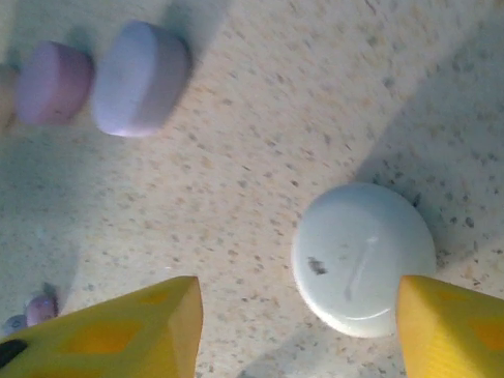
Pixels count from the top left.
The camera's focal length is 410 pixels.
Q: Pushing it toward the image centre, which direction does the small purple earbud at 38,309 go: left or right?
A: right
Q: If the camera wanted to lean toward the white round case at 364,257, which way would it lean, right or left?
A: right
Q: Would the white round case at 364,257 mostly fit inside a crop of the image's right half?
A: yes
